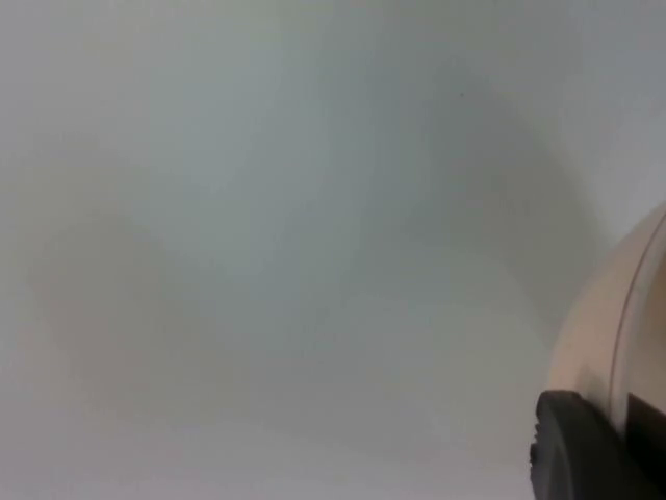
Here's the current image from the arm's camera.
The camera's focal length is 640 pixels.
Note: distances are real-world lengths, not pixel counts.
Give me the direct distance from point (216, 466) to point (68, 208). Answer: ~11.6 centimeters.
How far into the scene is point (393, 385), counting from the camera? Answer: ~25.4 centimeters.
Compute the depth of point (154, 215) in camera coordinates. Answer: ~25.6 centimeters.
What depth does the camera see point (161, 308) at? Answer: ~25.2 centimeters.
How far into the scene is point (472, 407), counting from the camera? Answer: ~25.6 centimeters.
